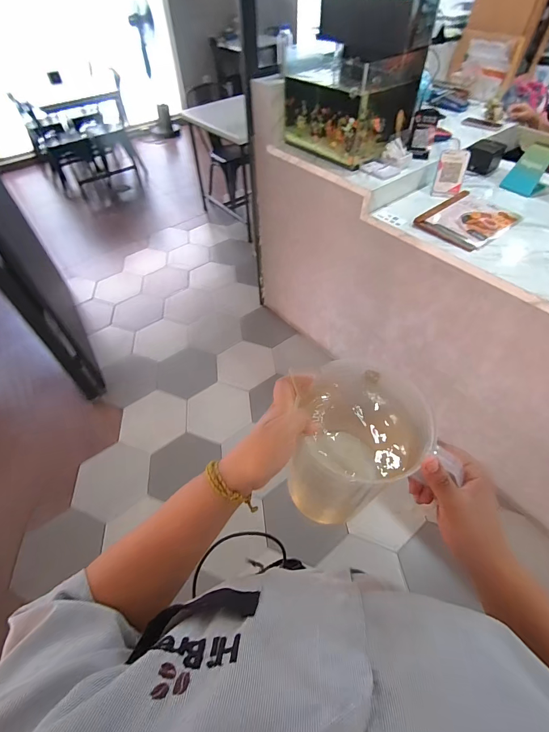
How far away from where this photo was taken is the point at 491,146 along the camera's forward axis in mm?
1362

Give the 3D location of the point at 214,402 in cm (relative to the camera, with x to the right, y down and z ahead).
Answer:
(-31.4, 18.8, 175.9)

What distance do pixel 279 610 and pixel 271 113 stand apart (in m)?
1.79

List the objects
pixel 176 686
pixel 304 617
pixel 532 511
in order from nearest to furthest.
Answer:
pixel 176 686 < pixel 304 617 < pixel 532 511

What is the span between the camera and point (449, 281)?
113.9 cm

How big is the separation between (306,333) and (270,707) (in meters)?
1.86

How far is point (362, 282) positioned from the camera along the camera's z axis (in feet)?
5.03

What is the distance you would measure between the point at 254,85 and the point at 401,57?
2.033 feet

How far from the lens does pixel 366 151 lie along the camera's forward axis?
1312 mm

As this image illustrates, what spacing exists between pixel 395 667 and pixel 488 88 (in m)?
2.48

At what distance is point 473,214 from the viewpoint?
1183mm

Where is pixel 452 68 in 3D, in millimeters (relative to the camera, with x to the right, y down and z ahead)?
(1009, -1688, 1936)

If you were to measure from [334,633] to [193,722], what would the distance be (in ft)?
0.36

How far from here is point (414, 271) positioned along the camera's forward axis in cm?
121.5

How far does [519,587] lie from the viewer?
313mm

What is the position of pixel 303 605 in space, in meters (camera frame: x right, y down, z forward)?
(0.023, 0.190, 0.268)

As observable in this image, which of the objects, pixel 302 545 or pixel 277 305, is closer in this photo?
pixel 302 545

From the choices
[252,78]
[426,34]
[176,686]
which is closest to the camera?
[176,686]

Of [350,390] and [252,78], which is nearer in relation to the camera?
[350,390]

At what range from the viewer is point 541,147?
4.141 ft

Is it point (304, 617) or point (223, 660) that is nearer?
point (223, 660)

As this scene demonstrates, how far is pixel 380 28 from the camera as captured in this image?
1313mm

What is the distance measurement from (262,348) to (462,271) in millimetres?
1164
